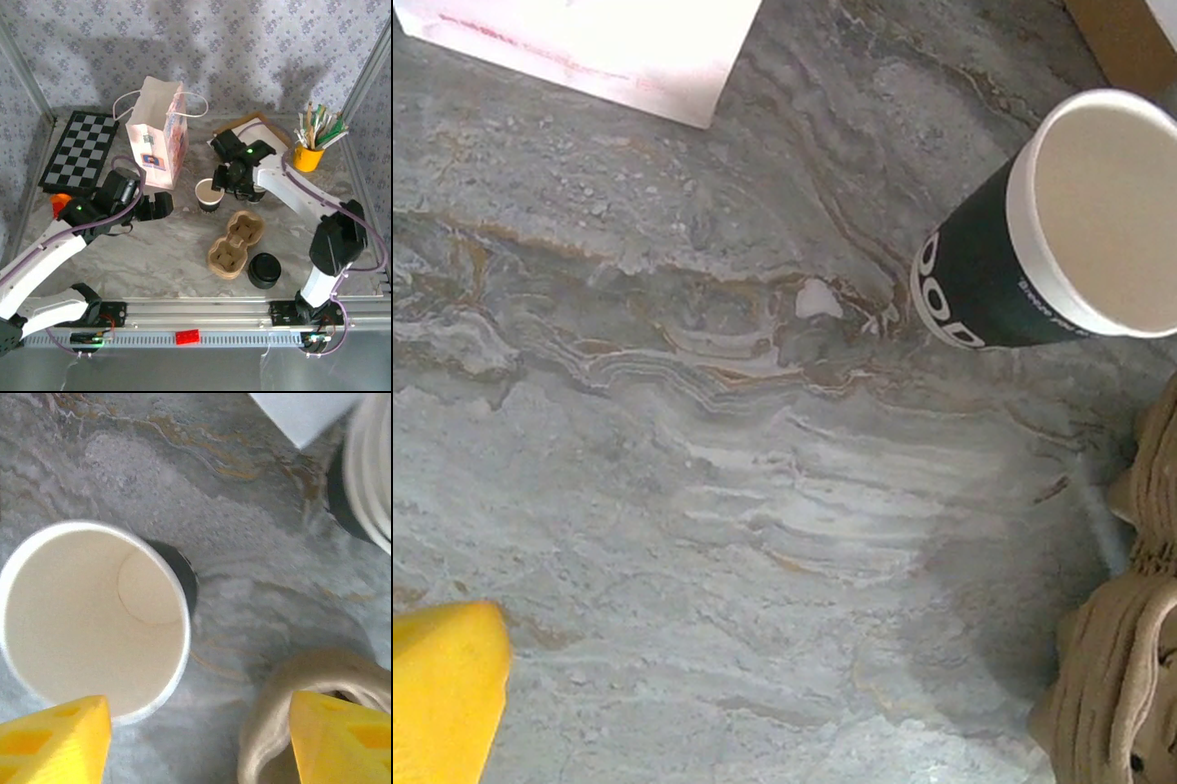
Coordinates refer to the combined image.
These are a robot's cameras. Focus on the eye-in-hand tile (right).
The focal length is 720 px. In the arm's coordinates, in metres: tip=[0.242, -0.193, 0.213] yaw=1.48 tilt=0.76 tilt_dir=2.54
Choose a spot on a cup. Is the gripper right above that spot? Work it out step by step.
Cup: pixel (1118, 213)
Spot straight below the gripper: (645, 562)
Gap right in the image: about 0.140 m
Gap up in the image: about 0.121 m
Image right, in the arm's axes = (cos(yaw), sin(yaw)) = (cos(1.48), sin(1.48)) = (0.091, 0.996)
Image up, in the arm's axes = (-sin(yaw), cos(yaw)) = (-0.996, 0.091)
Move = gap right * image right + gap up * image up = 0.140 * (0.091, 0.996) + 0.121 * (-0.996, 0.091) = (-0.108, 0.150) m
Target = tip + move = (0.242, -0.193) + (-0.108, 0.150) = (0.134, -0.043) m
Distance to move = sqrt((-0.108)^2 + 0.150^2) = 0.185 m
Lined up (within 0.02 m)? 0.185 >= 0.02, so no
